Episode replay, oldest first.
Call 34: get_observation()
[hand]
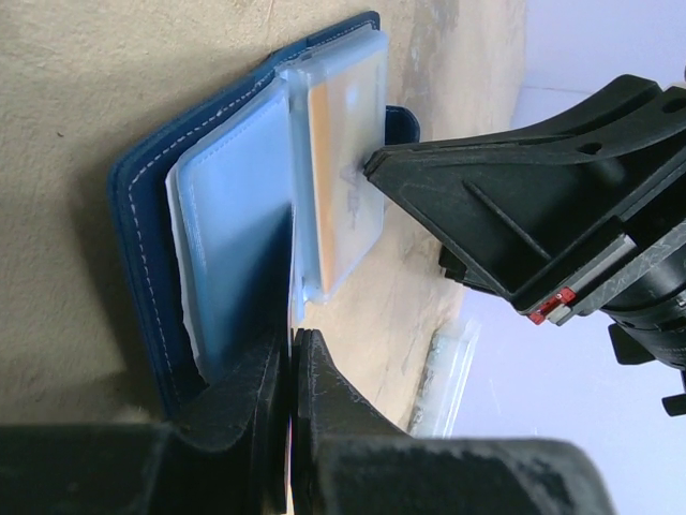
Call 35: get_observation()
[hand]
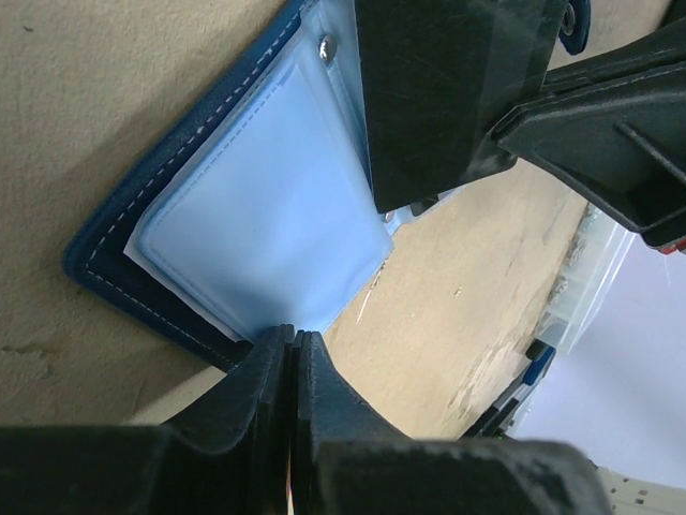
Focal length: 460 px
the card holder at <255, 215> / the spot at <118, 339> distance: 4.5 cm
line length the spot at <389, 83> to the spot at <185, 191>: 6.4 cm
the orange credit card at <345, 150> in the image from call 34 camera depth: 17.1 cm
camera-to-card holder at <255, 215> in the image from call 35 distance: 11.4 cm
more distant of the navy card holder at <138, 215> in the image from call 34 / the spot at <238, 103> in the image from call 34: The spot at <238, 103> in the image from call 34
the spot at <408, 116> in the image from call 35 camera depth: 13.6 cm
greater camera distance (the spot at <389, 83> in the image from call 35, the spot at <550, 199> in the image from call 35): The spot at <550, 199> in the image from call 35
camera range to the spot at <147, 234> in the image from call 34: 8.8 cm
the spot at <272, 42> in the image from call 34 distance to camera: 13.8 cm
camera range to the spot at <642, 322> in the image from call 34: 22.2 cm
